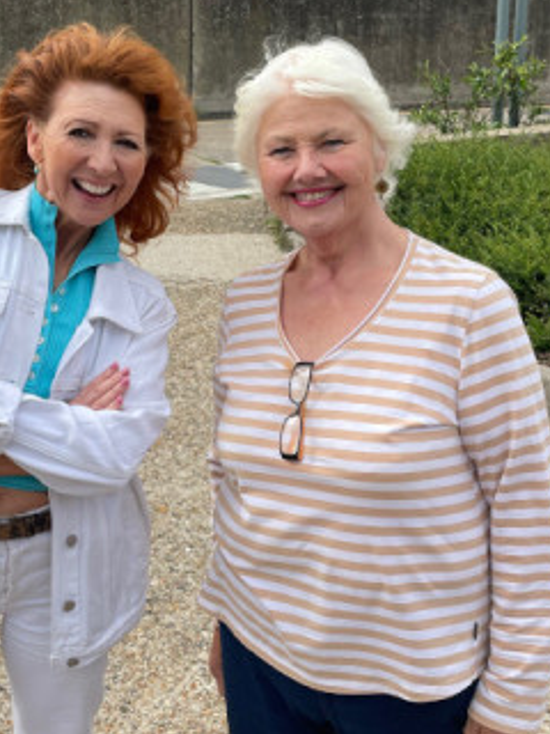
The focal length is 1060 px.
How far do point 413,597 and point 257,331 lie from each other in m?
0.47

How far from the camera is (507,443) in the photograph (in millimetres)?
1515

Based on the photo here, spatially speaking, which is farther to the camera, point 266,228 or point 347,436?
point 266,228

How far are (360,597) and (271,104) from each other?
766mm

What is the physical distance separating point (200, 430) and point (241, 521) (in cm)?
269

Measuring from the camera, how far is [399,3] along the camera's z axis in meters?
14.5

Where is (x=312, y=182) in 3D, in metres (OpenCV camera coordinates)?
(0.06, -0.28, 1.62)

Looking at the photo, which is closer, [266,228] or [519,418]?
[519,418]

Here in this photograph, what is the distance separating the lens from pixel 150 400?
1760 mm

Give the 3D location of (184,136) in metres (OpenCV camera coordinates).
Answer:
(-0.17, -0.43, 1.93)

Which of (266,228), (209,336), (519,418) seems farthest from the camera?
(266,228)

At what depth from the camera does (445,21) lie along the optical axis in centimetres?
1488

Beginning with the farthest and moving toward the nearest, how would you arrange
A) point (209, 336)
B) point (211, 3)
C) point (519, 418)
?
1. point (211, 3)
2. point (209, 336)
3. point (519, 418)

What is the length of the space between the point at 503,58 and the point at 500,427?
24.4 feet

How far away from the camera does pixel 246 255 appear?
21.8 ft

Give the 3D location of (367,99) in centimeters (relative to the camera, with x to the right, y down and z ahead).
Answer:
(14, -41, 163)

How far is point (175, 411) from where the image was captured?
4444mm

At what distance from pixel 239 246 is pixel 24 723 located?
5.17 m

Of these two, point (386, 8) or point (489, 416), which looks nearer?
point (489, 416)

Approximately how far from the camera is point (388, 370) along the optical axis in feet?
5.05

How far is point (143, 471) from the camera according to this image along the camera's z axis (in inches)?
160

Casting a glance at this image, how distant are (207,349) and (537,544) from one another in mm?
3572

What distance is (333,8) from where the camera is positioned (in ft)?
46.2
